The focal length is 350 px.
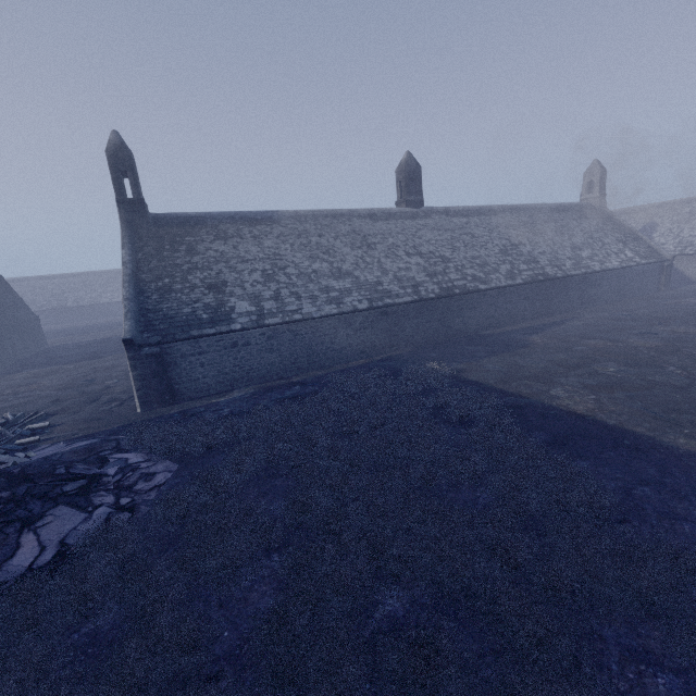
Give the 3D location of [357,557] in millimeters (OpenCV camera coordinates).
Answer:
(159, 3602, 5988)

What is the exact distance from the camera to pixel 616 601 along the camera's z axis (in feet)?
16.4

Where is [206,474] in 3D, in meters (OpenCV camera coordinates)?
(-3.63, 3.24, 8.91)

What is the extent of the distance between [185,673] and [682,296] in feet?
131

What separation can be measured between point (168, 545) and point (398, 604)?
485cm

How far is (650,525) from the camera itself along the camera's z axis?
649 cm

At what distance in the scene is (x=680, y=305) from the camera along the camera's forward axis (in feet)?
84.5

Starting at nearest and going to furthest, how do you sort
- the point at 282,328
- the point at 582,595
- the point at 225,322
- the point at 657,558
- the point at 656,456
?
the point at 582,595, the point at 657,558, the point at 656,456, the point at 225,322, the point at 282,328

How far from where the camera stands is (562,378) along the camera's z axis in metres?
14.0

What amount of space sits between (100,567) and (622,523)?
9837mm

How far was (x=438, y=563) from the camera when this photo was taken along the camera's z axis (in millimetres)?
5730

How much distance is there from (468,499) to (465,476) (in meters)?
0.52

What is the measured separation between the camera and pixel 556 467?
766 centimetres

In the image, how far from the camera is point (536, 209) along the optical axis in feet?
106

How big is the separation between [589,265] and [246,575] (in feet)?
106

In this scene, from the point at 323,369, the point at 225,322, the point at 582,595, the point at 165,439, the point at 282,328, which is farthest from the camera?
the point at 323,369

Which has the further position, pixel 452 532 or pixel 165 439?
pixel 165 439

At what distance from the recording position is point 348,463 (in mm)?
9062

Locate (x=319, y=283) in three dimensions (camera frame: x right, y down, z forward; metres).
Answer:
(-1.61, -3.61, 19.41)

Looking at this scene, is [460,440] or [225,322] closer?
[460,440]

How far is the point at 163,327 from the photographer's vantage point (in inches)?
607

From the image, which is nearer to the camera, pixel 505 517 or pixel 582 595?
pixel 582 595

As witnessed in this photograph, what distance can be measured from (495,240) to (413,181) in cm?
788
